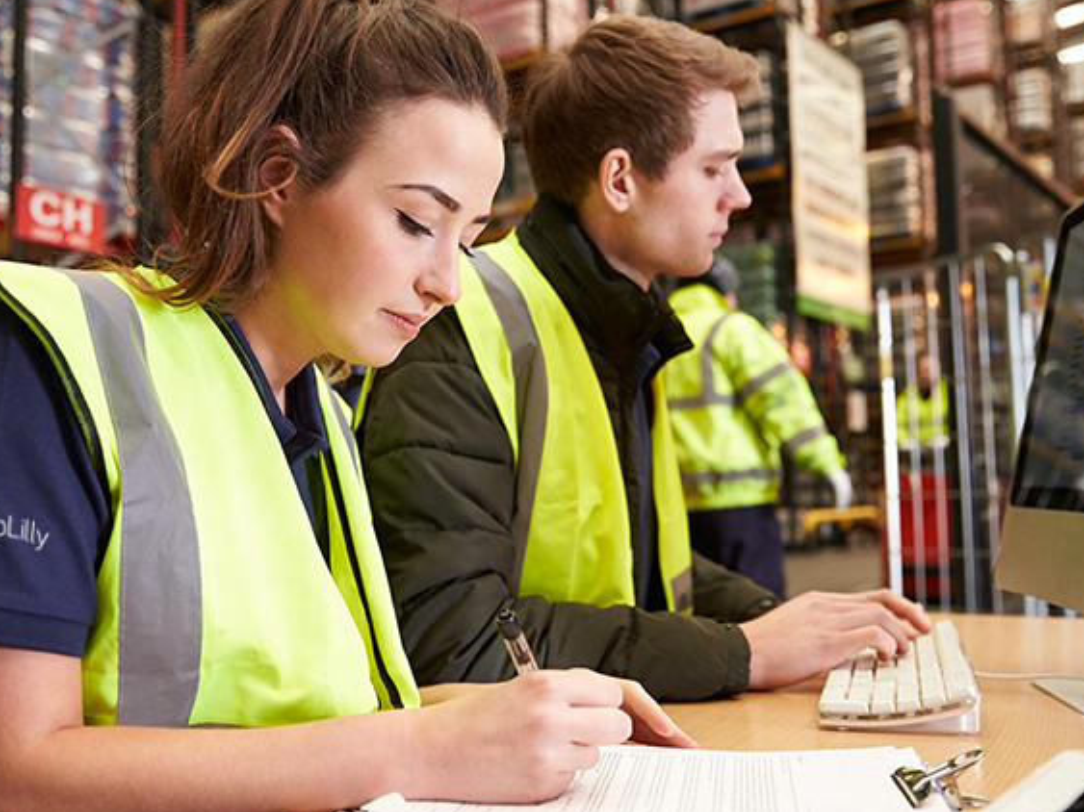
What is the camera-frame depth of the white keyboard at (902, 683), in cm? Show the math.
Opposite edges: (819, 697), (980, 696)
True size parallel to the image plane ≈ 15.1 cm
Size in the image = √((980 − 819)² + (697 − 696)²) = 161 px
Focal length ≈ 1120 px
Depth = focal length × true size / size in the image = 1120 × 15.1 / 161 = 105.0 cm
